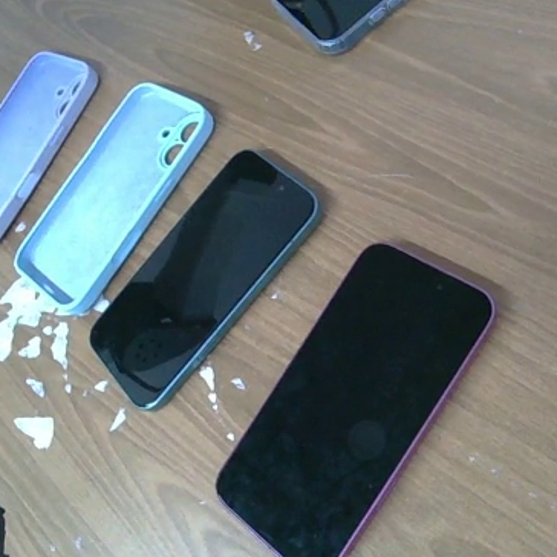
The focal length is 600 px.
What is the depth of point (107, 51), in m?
0.438
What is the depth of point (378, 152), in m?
0.314
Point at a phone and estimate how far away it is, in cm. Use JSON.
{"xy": [332, 436], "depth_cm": 26.7}
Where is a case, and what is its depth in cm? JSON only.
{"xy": [94, 222], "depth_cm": 38.0}
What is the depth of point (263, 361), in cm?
30.3
